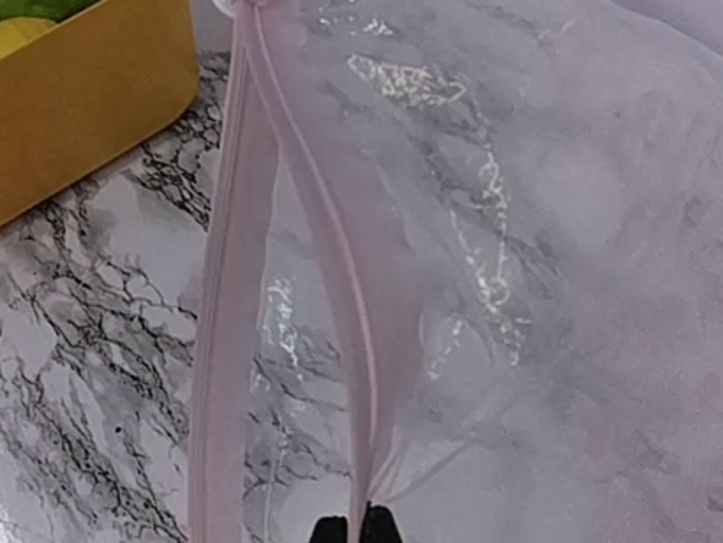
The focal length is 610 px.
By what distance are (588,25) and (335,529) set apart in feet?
1.306

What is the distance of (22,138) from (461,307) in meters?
0.238

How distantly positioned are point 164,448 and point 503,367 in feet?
0.542

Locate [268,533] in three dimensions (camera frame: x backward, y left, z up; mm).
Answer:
(-253, 40, -117)

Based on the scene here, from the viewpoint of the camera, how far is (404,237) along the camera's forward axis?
1.038 feet

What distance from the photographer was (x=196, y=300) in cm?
30.4

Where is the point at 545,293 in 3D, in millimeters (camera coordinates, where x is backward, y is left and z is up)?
(-301, -94, -12)

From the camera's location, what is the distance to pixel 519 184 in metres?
0.328

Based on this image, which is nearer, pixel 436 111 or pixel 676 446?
pixel 676 446

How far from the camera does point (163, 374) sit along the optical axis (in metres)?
0.286

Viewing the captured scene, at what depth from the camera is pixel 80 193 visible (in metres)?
0.335

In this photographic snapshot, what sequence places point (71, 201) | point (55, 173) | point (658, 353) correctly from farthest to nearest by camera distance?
point (71, 201) > point (55, 173) > point (658, 353)

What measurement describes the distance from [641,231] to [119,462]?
0.297 metres

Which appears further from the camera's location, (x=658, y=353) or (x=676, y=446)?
(x=658, y=353)

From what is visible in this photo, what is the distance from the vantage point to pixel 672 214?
31.8cm

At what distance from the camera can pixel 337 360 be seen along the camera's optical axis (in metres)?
0.288

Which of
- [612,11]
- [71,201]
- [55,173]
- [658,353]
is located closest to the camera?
[658,353]

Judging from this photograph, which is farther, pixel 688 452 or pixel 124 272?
pixel 124 272

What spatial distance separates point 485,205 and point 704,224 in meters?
0.133

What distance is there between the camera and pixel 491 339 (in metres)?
0.291

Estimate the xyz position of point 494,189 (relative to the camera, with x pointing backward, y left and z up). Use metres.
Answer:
(-0.327, -0.073, 0.044)

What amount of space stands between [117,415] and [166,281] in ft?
0.246

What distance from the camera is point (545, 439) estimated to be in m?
0.269
